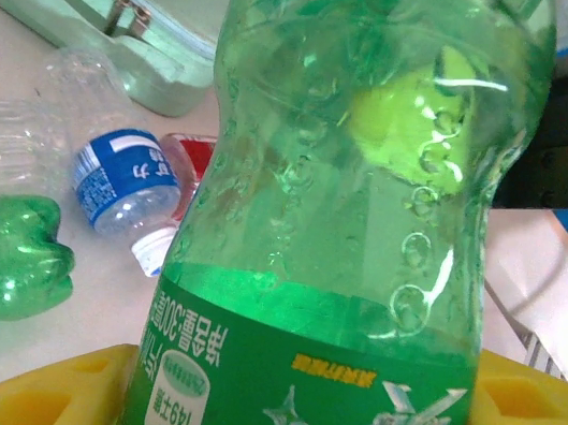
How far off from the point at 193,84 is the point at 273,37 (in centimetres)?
30.8

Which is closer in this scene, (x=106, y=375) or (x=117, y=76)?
(x=106, y=375)

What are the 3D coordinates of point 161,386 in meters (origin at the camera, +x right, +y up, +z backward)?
(-0.018, -0.026, -0.061)

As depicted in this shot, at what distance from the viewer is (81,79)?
0.27 metres

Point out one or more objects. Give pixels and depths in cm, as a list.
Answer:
- green bottle (372,155): 6.6 cm

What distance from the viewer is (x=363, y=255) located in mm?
61

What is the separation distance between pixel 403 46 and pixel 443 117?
13mm

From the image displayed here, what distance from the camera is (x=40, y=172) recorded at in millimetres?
216

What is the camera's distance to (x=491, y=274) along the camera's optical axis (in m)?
0.72

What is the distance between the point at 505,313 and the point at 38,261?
71.7 centimetres

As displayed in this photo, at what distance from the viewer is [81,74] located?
0.881ft

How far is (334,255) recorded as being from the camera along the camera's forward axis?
0.200 feet

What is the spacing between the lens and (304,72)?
2.78 inches

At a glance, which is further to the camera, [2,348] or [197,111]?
[197,111]

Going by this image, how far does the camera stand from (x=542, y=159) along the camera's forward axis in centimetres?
16.3

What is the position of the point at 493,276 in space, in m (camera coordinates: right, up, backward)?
(0.349, -0.106, -0.717)

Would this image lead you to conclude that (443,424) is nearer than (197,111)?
Yes

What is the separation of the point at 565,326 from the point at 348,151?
0.76 m
